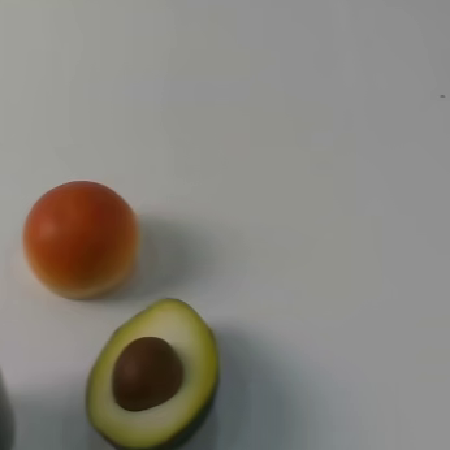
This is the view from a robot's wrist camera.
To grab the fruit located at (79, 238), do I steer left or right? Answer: left
